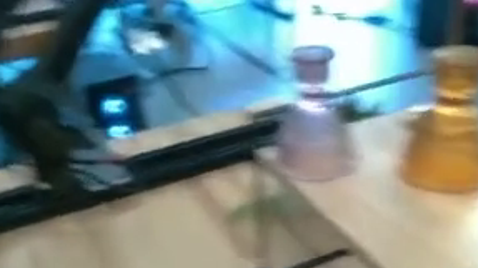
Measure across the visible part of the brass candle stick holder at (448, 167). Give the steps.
Real size ≈ 10.1 cm
Opposite edges: (447, 47), (447, 192)
Apparent size = 192 - 47 = 145 px
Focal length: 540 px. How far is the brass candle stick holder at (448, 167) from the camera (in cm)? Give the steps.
Depth = focal length · real size / apparent size = 540 · 10.1 / 145 = 37.6 cm
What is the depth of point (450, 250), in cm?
33.3
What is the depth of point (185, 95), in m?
3.369
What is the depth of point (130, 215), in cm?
67.9
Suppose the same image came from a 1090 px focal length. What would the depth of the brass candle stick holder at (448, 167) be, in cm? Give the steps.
Depth = focal length · real size / apparent size = 1090 · 10.1 / 145 = 75.9 cm
